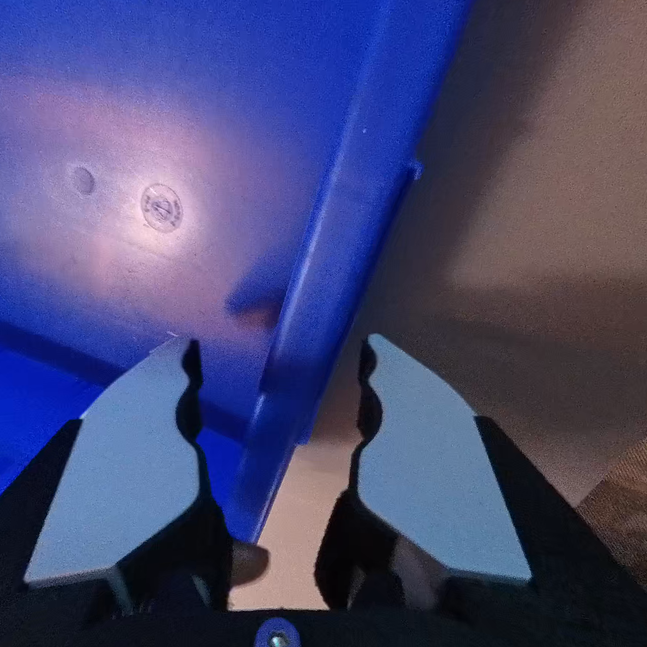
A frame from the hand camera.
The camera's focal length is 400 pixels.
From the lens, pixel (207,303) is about 16 centimeters away.
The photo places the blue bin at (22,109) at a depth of 14 centimeters.
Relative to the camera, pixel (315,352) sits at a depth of 11 centimeters.
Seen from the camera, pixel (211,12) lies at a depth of 12 centimeters.
